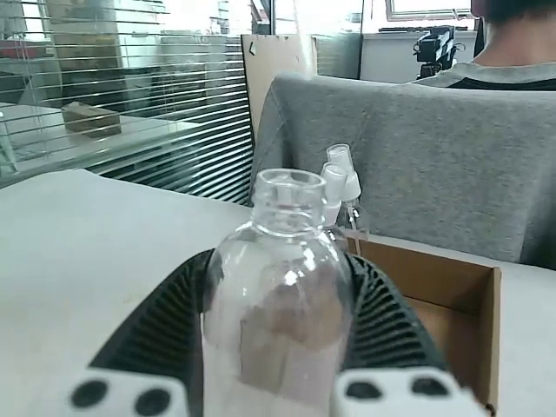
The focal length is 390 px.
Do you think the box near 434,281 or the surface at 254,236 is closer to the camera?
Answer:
It looks like the surface at 254,236 is nearer.
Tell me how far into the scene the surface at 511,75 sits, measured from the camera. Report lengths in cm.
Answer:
Around 43.1 centimetres.
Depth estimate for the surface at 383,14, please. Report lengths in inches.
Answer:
The surface at 383,14 sits about 91.7 inches away.
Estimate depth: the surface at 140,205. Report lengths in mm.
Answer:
Around 568 millimetres.
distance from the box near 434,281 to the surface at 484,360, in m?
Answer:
It comes to 0.091 metres.
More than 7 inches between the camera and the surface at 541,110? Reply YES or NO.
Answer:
YES
